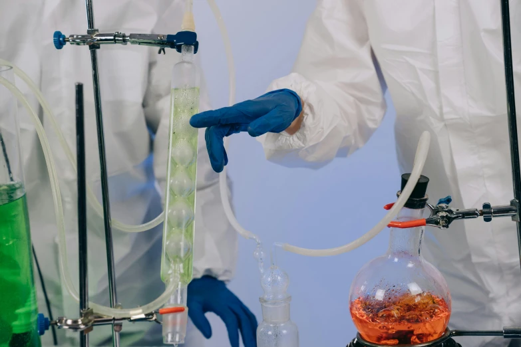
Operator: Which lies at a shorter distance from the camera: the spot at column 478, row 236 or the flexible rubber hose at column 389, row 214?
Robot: flexible rubber hose at column 389, row 214
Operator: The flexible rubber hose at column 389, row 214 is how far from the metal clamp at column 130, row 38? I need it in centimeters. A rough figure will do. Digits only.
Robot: 43
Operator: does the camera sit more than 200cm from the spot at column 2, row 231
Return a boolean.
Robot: false
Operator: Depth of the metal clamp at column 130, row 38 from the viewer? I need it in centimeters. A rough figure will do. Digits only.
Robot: 111
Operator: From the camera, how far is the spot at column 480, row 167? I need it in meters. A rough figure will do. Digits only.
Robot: 1.42
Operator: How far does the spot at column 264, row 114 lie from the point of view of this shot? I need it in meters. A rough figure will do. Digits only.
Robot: 1.26
